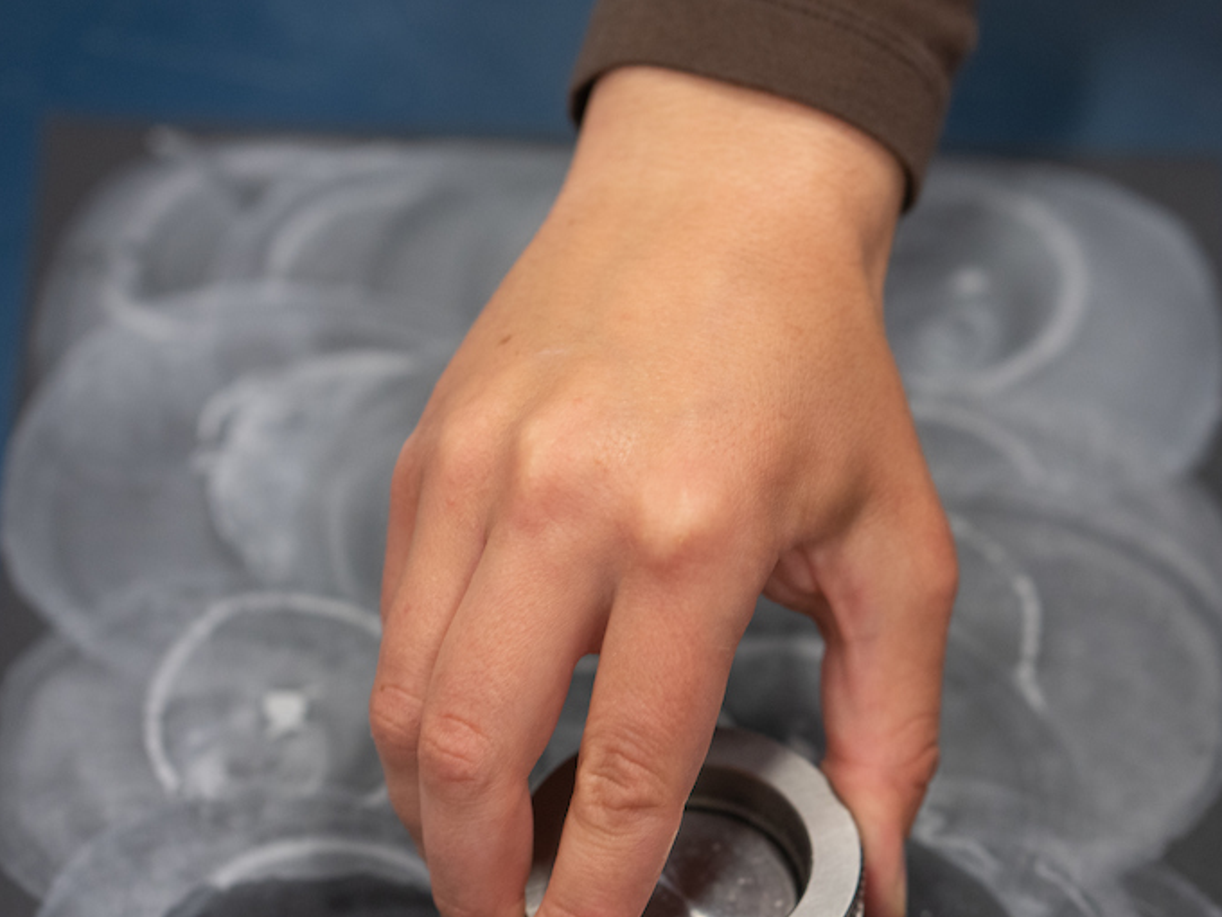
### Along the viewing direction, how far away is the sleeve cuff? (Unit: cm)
39.3

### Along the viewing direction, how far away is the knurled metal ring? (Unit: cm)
36.9

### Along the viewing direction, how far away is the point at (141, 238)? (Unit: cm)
46.3

